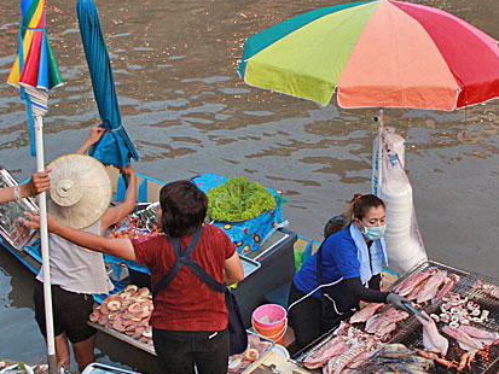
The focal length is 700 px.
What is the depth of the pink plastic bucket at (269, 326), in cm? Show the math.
Endpoints: (276, 304), (276, 343)
Real size ~ 31.1 cm
Size in the image = 343 - 304 = 39 px
Distance from the camera = focal length * real size / size in the image = 700 * 31.1 / 39 = 558.2 cm
